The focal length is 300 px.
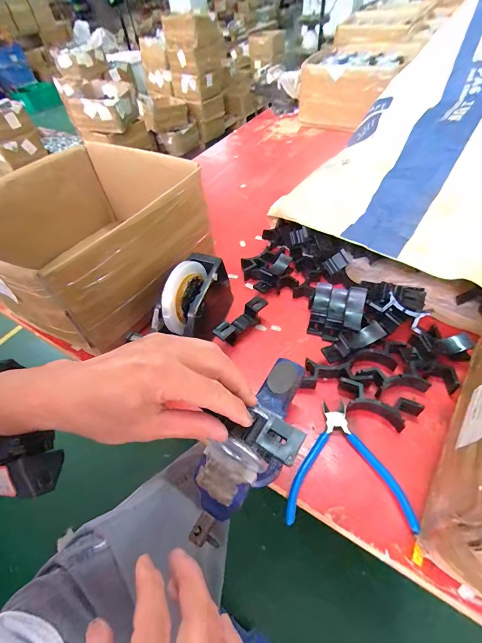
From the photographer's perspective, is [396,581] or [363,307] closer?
[363,307]

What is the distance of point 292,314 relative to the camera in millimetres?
519

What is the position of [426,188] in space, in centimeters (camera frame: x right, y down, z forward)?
(30.9, -22.3, 49.7)

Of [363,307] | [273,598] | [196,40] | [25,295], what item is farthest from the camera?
[196,40]

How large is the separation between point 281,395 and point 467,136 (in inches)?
21.83

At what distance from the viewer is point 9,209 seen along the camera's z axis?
0.535 metres

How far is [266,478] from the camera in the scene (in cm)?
34.1

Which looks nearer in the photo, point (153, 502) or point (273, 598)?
point (153, 502)

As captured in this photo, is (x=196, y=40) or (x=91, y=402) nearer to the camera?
(x=91, y=402)

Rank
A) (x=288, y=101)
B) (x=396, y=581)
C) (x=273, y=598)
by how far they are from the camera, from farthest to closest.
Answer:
(x=288, y=101) → (x=273, y=598) → (x=396, y=581)

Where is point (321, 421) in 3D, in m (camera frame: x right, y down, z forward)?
(0.106, 0.132, 0.392)

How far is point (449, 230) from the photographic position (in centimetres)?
45.5

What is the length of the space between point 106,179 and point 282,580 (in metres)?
1.367

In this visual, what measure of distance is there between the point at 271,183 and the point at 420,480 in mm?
760

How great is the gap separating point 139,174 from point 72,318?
334mm

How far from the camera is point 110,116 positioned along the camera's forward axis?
1687 millimetres

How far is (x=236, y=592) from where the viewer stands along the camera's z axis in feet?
3.599

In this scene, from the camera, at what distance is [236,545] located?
3.806ft

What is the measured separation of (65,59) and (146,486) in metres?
2.793

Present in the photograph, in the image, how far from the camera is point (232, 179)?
2.703ft

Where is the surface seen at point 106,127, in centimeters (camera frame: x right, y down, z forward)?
(-74.6, -107.3, 164.8)

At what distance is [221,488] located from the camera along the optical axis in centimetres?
26.6

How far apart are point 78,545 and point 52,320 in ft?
1.028
